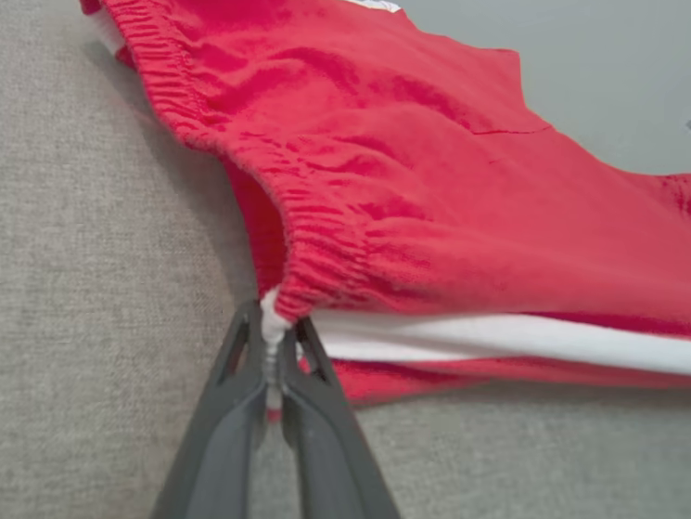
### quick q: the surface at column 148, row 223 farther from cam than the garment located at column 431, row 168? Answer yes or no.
No

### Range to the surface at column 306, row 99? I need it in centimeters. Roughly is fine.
The depth is 19 cm.

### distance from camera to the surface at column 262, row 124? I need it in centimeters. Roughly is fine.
I'd say 17 cm.

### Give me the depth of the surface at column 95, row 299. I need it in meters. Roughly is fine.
About 0.11 m from the camera.

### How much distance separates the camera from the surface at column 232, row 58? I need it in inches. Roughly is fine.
Around 7 in.

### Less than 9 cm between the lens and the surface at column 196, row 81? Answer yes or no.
No

